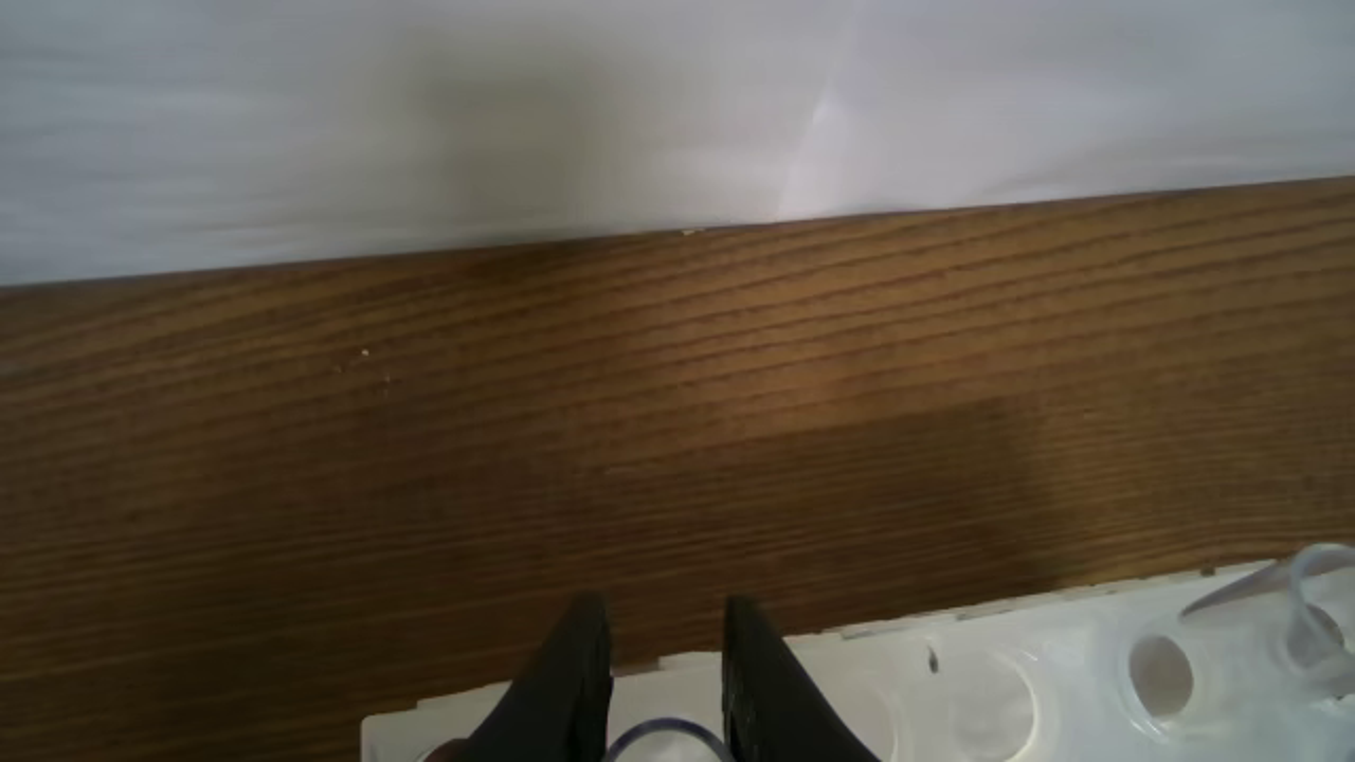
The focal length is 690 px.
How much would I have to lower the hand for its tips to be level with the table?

110 mm

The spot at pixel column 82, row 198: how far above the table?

37 mm

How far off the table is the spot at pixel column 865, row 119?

47 mm

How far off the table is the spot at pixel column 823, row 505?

0 mm

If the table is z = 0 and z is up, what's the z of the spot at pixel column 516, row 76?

71 mm

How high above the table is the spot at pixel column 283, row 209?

27 mm

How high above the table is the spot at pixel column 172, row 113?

67 mm

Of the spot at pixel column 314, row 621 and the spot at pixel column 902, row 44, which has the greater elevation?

The spot at pixel column 902, row 44

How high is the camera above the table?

213 mm

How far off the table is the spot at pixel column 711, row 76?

67 mm

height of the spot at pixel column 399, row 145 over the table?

49 mm

